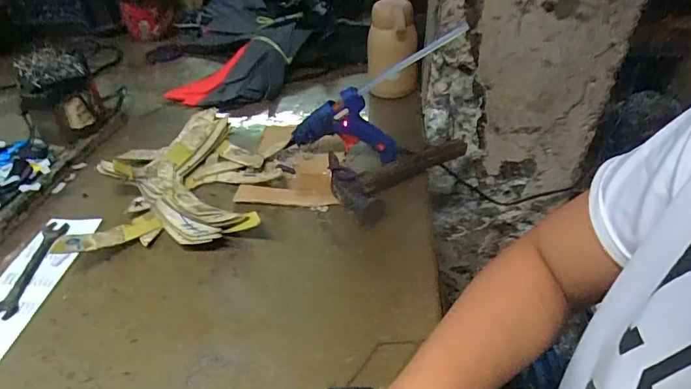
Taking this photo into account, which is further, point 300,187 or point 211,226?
point 300,187

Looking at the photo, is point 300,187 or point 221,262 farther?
point 300,187

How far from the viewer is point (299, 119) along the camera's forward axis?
73.2 centimetres

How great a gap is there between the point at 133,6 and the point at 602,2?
0.899 meters

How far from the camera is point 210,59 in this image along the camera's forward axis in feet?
2.955

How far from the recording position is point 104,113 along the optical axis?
646mm

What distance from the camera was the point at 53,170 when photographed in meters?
0.561

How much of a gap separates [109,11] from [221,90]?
0.465 metres

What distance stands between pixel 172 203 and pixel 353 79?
42.9 centimetres

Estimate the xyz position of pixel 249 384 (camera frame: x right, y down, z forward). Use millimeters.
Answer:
(-74, 146, 346)

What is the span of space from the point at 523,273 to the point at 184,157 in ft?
1.397

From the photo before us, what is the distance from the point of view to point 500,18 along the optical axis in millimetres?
489

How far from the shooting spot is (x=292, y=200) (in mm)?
518

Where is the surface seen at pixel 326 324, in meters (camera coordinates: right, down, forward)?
(-0.017, 0.114, 0.394)

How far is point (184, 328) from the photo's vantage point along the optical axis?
0.389 m

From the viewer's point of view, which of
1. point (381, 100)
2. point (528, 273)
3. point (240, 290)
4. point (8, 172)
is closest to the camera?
point (528, 273)

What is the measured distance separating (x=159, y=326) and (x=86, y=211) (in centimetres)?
21.4

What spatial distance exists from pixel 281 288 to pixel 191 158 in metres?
0.245

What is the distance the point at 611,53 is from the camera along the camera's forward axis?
0.496 meters

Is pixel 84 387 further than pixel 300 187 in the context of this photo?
No

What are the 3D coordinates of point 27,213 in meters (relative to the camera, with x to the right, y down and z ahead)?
(-0.359, 0.022, 0.507)

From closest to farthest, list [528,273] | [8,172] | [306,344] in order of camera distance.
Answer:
1. [528,273]
2. [306,344]
3. [8,172]

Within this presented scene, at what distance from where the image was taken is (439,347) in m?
0.310
